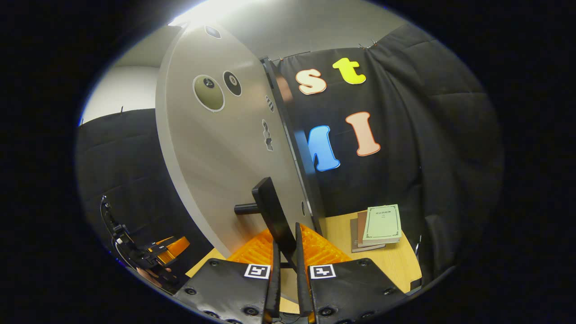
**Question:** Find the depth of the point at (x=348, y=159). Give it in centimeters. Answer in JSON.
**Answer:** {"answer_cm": 83.7}

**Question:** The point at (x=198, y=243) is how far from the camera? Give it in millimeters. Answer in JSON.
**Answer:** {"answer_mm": 880}

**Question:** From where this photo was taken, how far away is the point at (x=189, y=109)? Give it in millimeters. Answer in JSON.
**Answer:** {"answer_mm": 71}

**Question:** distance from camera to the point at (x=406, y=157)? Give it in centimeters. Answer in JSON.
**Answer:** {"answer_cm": 66.9}

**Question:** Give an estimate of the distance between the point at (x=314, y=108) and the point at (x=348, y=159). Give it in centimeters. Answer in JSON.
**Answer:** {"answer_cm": 41.8}

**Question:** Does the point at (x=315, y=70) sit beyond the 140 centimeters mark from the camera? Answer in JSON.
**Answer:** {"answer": false}

